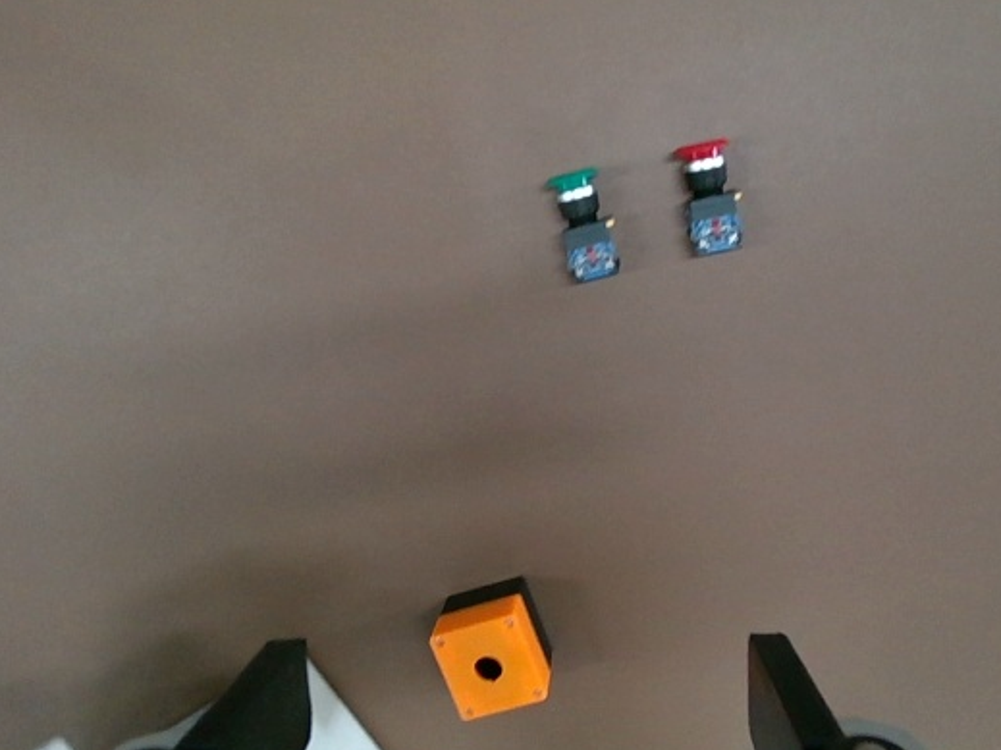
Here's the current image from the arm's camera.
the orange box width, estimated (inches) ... 3.4
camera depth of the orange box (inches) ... 23.0
